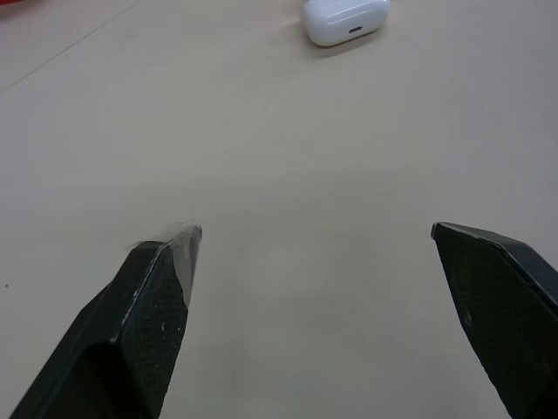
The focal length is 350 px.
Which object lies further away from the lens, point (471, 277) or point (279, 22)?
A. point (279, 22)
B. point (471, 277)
A
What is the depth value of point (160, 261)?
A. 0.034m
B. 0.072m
B
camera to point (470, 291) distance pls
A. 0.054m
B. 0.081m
B
